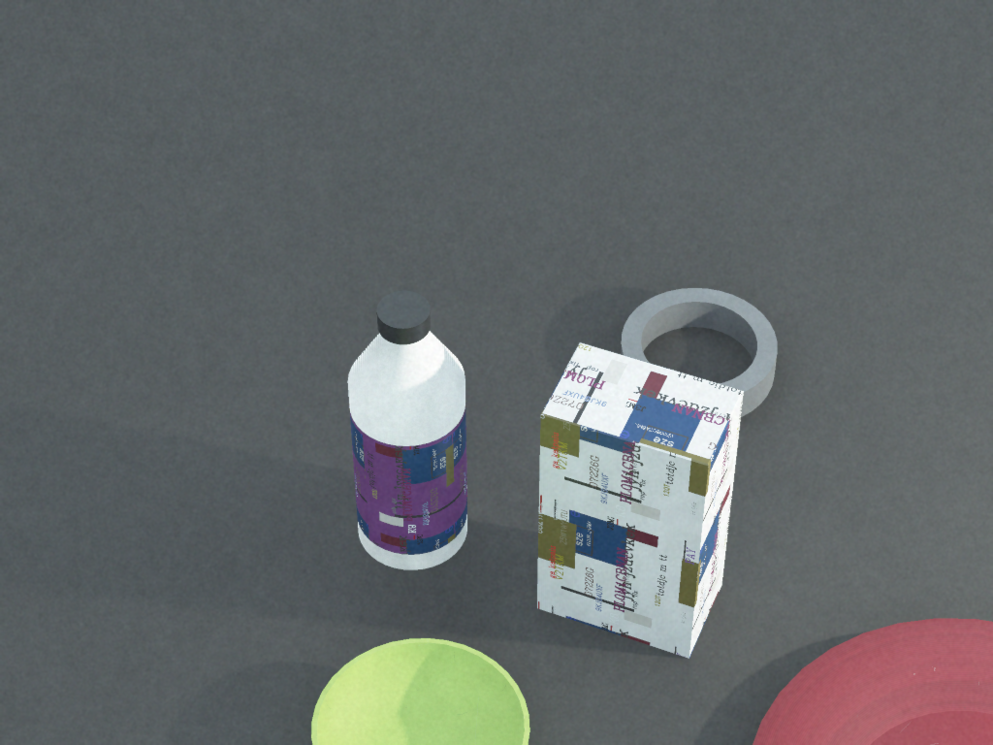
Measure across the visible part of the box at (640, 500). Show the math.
True span ≈ 11.3 cm
Endpoints: (539, 489), (730, 511)
Span in the image = sqrt((730 - 539)^2 + (511 - 489)^2) = 192 px
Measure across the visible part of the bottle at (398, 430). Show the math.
True span ≈ 6.7 cm
Endpoints: (351, 432), (466, 428)
Span in the image = sqrt((466 - 351)^2 + (432 - 428)^2) = 115 px
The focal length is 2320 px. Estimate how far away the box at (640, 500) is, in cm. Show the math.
Depth = focal length * true span / span in the image = 2320 * 11.3 / 192 = 136.5 cm
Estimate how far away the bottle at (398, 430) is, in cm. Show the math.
Depth = focal length * true span / span in the image = 2320 * 6.7 / 115 = 135.2 cm
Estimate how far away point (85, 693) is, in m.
1.354
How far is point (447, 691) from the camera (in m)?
1.343
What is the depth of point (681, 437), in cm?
125.7
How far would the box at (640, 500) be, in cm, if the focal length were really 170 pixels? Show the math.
Depth = focal length * true span / span in the image = 170 * 11.3 / 192 = 10.0 cm
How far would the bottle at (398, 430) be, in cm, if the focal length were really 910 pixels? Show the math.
Depth = focal length * true span / span in the image = 910 * 6.7 / 115 = 53.0 cm
